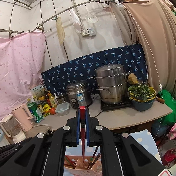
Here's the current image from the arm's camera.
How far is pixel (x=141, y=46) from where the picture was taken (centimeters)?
77.4cm

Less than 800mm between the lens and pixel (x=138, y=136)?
yes

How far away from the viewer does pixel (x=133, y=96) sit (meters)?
0.580m

